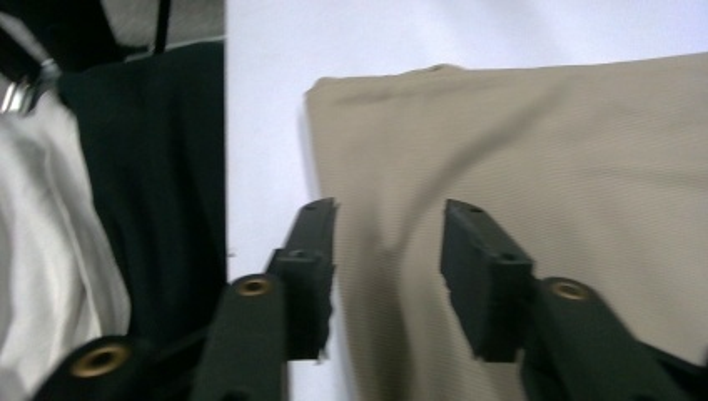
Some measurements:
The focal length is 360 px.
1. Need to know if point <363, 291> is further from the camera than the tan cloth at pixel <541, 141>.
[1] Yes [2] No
[2] No
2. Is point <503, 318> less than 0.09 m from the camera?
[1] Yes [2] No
[1] Yes
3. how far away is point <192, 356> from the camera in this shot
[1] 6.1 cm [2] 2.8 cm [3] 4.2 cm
[1] 6.1 cm
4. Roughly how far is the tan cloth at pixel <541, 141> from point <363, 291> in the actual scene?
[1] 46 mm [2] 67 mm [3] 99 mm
[3] 99 mm
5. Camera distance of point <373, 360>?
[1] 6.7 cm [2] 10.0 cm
[2] 10.0 cm
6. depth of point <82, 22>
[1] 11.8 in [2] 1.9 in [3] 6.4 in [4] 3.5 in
[1] 11.8 in
